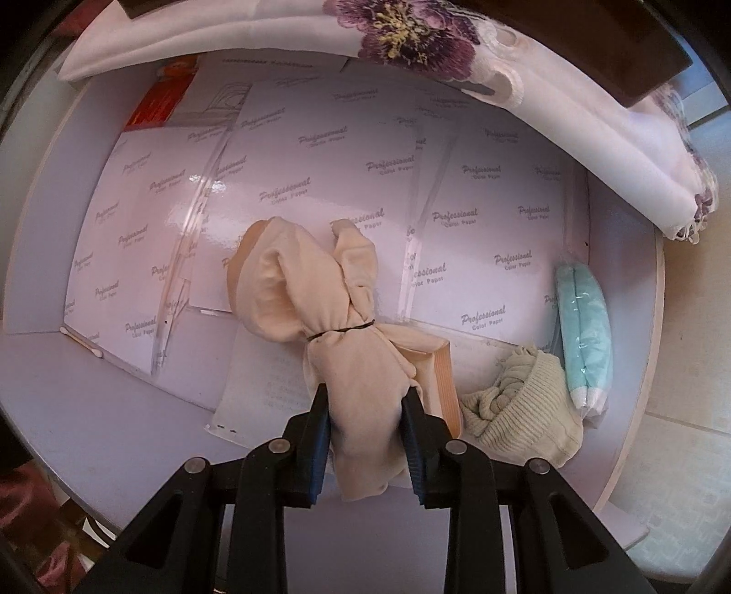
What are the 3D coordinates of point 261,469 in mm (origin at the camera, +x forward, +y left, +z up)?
(64, 27, -43)

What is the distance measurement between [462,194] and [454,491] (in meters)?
0.174

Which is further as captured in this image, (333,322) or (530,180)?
(530,180)

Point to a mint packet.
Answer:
(585, 320)

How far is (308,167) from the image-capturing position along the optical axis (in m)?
0.162

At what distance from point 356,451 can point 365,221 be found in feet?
0.414

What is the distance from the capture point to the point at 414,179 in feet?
0.548

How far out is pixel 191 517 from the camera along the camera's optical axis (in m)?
0.045

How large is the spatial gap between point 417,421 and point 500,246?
13.9 cm

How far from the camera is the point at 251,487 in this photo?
5.7 cm

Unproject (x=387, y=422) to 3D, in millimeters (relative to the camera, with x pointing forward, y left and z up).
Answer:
(100, -11, -42)

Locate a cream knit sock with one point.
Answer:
(521, 402)

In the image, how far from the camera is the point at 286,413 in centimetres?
15.7

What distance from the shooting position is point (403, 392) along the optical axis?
10.4 centimetres

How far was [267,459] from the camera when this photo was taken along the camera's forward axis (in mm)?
69

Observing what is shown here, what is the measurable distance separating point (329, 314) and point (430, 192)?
4.50 inches

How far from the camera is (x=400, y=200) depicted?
16.6 centimetres

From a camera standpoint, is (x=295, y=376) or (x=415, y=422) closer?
(x=415, y=422)

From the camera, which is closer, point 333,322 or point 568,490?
point 568,490
